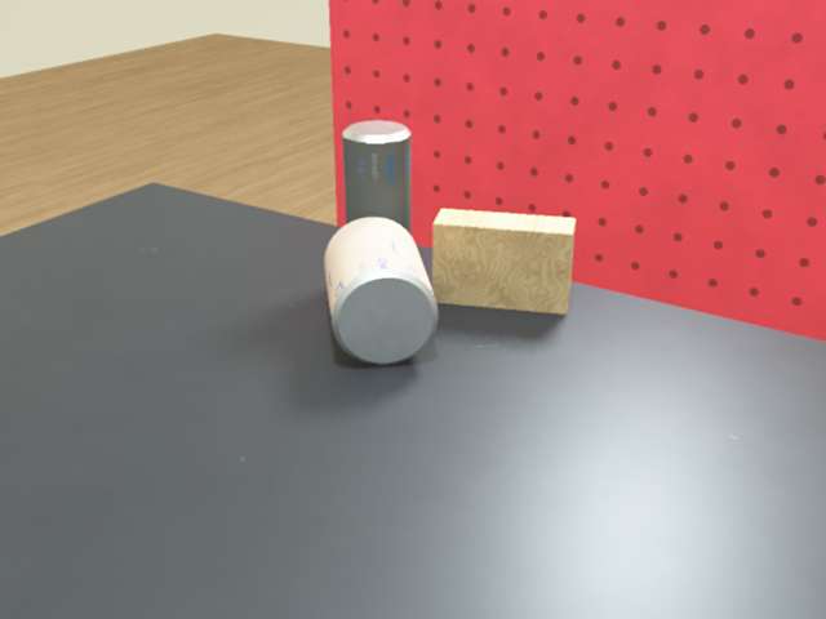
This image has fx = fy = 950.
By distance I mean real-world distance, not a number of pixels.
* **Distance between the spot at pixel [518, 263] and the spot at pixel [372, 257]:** 13 centimetres
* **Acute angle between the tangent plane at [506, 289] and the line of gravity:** 0 deg
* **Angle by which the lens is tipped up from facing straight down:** 64 deg
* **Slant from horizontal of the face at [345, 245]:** 38 deg
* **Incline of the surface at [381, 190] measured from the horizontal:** 90 deg
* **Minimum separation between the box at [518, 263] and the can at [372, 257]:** 1 centimetre
